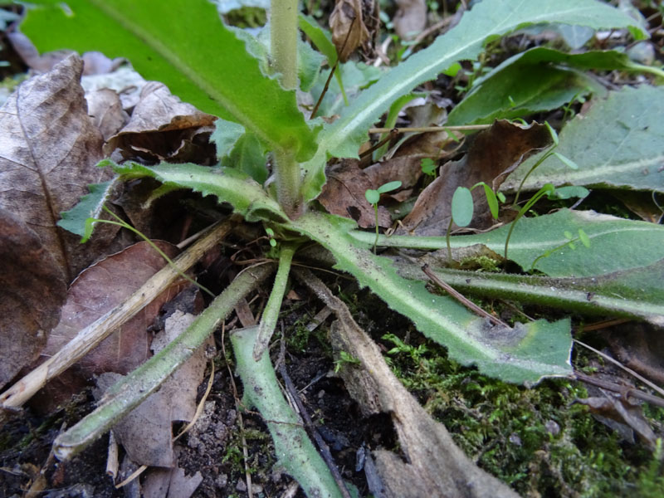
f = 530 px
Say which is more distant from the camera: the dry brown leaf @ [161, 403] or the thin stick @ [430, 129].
The thin stick.

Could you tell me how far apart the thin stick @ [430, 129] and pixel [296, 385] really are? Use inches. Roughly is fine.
6 inches.

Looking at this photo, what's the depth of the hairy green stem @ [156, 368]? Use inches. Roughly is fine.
7 inches.

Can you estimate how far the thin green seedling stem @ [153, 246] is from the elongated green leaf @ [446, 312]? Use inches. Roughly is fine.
5 inches.

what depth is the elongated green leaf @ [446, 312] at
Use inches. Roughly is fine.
8 inches.

